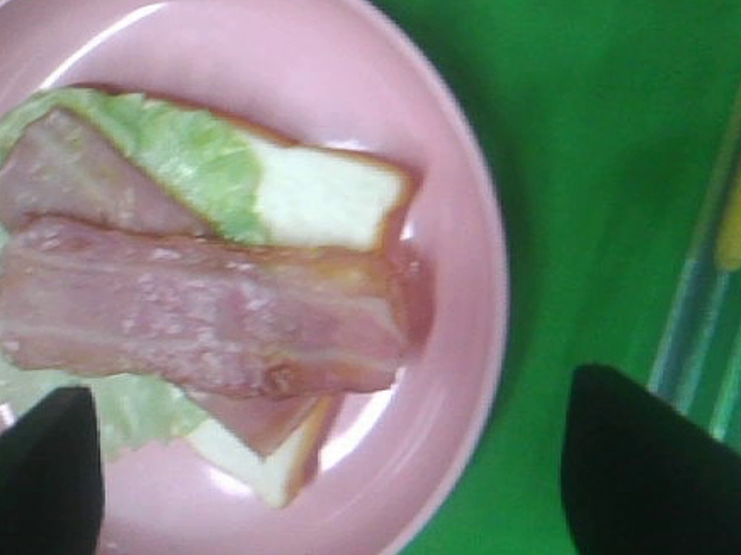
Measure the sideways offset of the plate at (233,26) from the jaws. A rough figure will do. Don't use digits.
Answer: twenty-four millimetres to the left
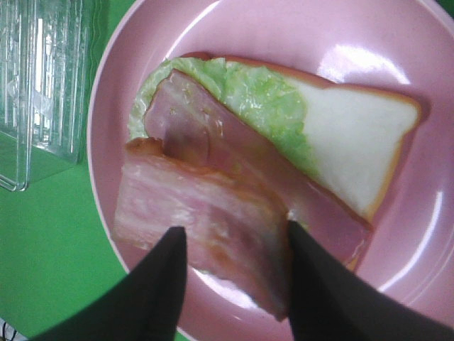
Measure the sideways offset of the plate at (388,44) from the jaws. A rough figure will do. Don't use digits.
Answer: seventy-one millimetres to the right
